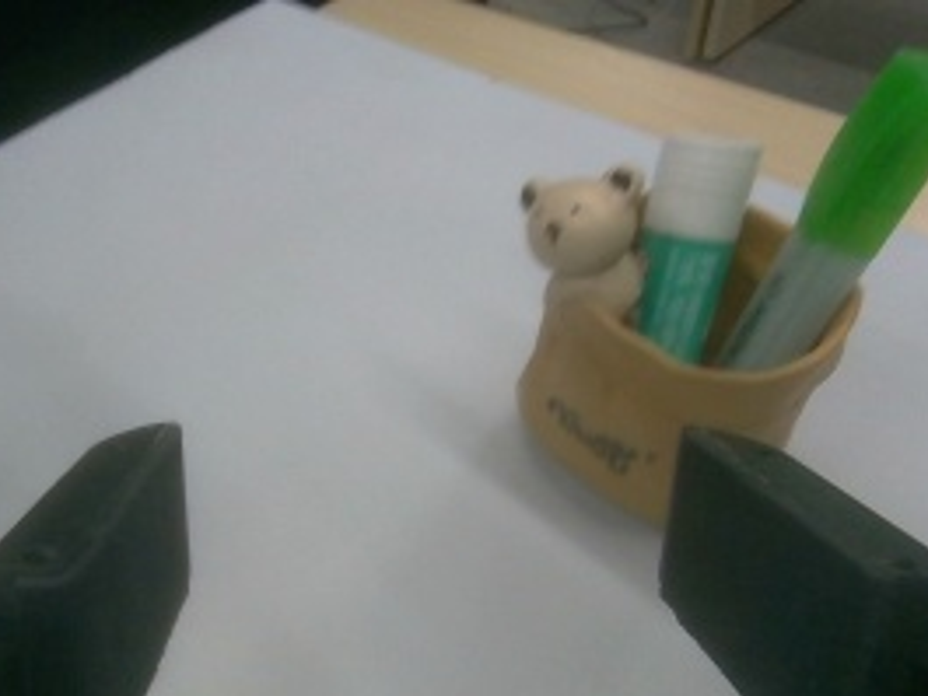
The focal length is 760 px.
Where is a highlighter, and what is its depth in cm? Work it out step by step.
Pixel: (915, 110)
Endpoints: (809, 191), (884, 243)
Size in the image = √((884 - 809)² + (243 - 191)²) = 91 px
True size ≈ 2.1 cm
Depth = focal length × true size / size in the image = 760 × 2.1 / 91 = 17.5 cm
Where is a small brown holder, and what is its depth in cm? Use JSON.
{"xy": [611, 396], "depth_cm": 21.2}
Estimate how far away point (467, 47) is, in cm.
48.9
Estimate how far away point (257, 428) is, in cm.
29.0
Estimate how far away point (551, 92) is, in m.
0.444
